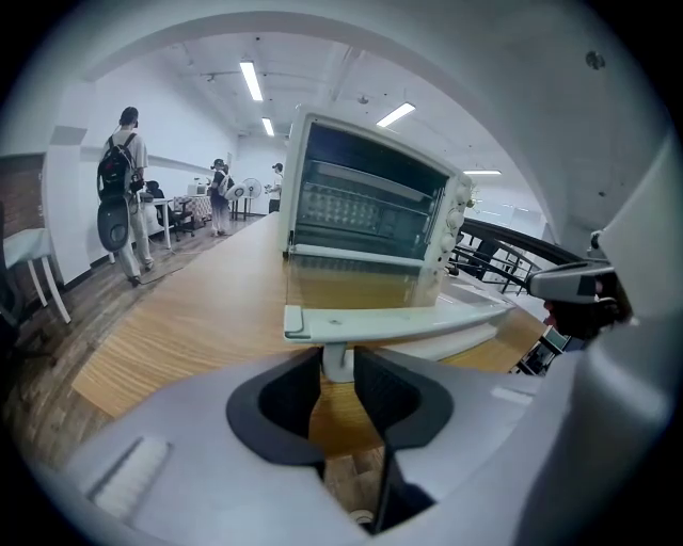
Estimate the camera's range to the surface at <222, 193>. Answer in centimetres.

Its depth is about 239.8 centimetres.

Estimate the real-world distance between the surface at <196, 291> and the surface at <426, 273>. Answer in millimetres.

Just about 444 millimetres.

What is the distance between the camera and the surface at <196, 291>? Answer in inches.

It's roughly 6.3 inches from the lens.

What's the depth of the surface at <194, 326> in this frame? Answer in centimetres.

About 11.6 centimetres.

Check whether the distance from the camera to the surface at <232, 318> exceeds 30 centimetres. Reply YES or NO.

NO

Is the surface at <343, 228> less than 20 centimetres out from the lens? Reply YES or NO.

NO

